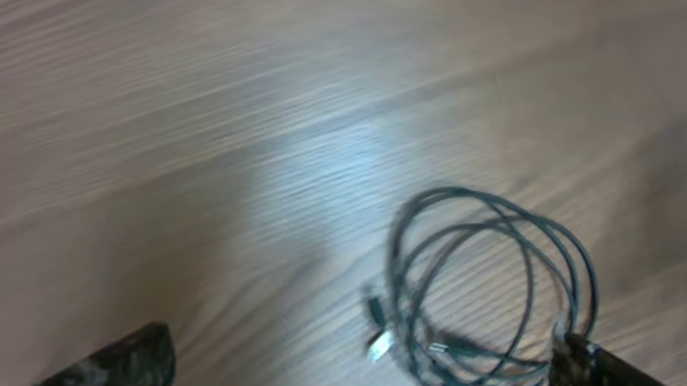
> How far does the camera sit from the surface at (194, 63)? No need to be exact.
Roughly 12 in.
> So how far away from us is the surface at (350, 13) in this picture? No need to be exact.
Roughly 13 in.
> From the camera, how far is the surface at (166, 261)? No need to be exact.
Roughly 12 in.
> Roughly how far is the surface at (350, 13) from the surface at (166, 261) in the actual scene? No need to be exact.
Roughly 9 in.
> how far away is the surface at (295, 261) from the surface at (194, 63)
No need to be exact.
Roughly 6 in.
